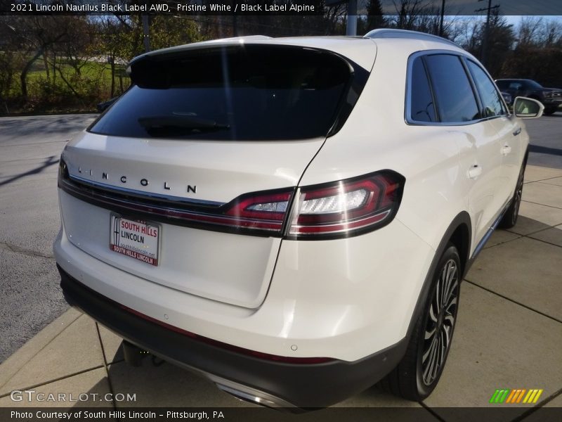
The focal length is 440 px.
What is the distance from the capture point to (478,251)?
3.00m

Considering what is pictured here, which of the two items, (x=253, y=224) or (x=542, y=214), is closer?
(x=253, y=224)

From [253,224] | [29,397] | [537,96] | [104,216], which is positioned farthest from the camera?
[537,96]

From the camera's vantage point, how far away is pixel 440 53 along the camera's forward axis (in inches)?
104

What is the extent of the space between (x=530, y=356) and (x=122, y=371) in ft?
7.84

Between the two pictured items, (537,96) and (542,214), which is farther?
(537,96)

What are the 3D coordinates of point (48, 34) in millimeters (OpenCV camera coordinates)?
(-13851, -10508, 26391)

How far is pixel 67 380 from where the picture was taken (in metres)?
2.47

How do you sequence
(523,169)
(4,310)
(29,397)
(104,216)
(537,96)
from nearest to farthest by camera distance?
(104,216) < (29,397) < (4,310) < (523,169) < (537,96)

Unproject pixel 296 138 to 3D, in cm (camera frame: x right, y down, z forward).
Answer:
(6, -27, 163)

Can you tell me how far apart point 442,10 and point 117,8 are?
2669cm

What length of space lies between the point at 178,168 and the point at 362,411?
1.50 meters

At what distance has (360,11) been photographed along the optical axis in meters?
43.6

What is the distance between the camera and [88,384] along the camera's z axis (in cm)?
244

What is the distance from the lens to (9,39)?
25562mm

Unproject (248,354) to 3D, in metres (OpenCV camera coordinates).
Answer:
(-0.12, 0.52, 1.60)

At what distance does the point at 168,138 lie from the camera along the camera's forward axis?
182cm

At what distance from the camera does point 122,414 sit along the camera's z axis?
7.32 ft

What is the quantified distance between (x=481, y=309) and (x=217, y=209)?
2391 millimetres

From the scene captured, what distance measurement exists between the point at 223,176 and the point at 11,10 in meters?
30.8

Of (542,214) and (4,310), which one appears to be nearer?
(4,310)

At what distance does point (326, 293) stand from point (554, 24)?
6802cm

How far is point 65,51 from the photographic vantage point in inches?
1053
